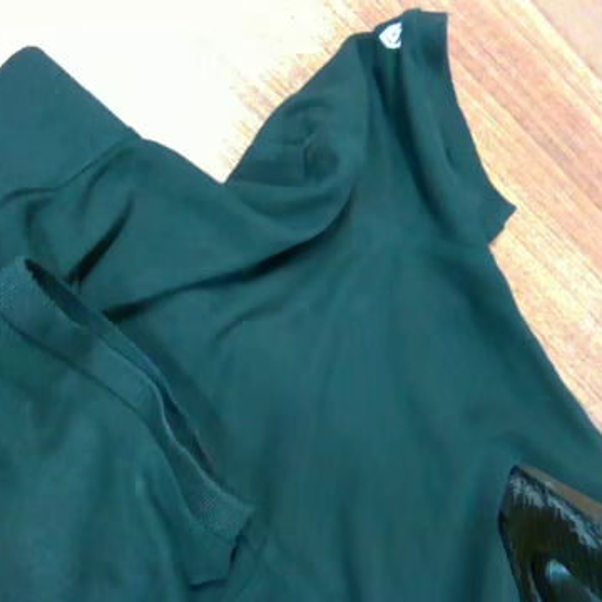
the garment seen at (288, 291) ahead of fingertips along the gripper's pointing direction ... 0.173 meters.
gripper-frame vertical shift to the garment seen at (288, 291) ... 0.042 meters down.
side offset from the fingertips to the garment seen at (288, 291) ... 0.023 meters to the right.
